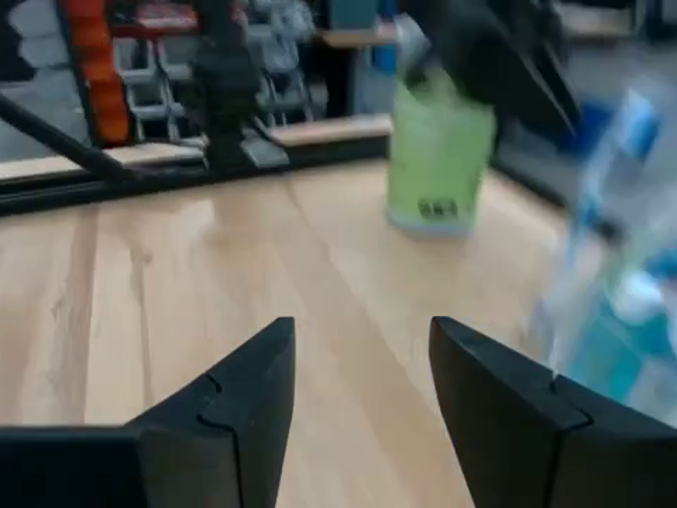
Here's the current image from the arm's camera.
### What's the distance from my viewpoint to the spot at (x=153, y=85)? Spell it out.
Two hundred centimetres.

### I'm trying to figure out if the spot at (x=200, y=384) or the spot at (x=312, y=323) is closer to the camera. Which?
The spot at (x=200, y=384).

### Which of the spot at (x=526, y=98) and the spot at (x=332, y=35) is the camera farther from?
The spot at (x=332, y=35).

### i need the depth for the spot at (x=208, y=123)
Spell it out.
Fifty-eight centimetres.

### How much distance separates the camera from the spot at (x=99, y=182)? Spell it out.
Fifty-seven centimetres.

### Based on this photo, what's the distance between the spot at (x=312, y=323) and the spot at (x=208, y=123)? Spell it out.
Thirty-three centimetres.

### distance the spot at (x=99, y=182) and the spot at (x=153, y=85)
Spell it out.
One hundred sixty-six centimetres.

